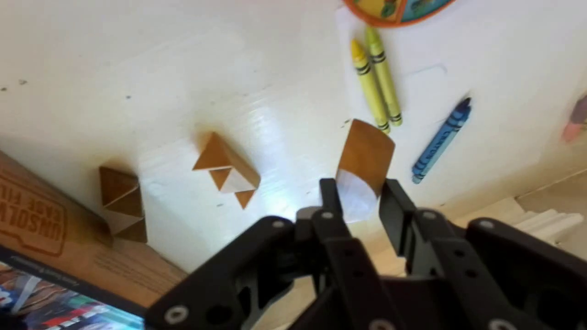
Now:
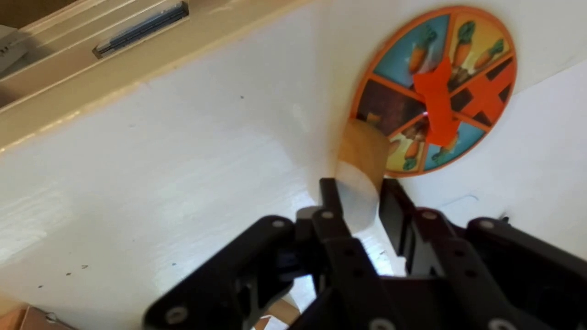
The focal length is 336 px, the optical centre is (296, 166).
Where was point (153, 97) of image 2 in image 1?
out of view
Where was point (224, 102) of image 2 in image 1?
out of view
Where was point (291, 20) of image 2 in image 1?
out of view
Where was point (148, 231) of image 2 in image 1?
[99, 47]
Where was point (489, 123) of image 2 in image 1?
out of view
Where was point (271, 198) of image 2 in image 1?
[240, 28]
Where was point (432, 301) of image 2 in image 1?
on the gripper
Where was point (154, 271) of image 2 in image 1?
[108, 103]
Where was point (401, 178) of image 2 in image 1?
[377, 30]
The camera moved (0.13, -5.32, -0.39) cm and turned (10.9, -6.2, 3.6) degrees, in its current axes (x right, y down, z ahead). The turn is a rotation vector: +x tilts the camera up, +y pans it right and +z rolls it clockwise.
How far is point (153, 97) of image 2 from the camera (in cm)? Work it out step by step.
Match in image 1: out of view, so can't triangulate
Estimated depth: about 14.1 cm
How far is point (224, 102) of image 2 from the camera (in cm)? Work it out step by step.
Match in image 1: out of view, so can't triangulate
Estimated depth: about 15.0 cm
